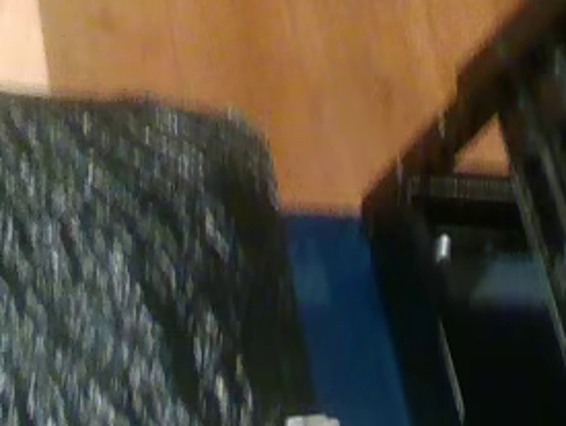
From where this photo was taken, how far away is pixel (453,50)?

194.5 cm

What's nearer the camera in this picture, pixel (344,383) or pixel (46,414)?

pixel (46,414)

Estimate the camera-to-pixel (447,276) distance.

64.4 cm

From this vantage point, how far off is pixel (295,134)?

172.6 cm

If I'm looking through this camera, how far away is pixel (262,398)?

55.6 cm

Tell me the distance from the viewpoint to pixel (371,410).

62.9 cm

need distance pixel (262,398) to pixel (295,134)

118.5 cm

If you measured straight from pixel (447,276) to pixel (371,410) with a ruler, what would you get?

8.0 cm

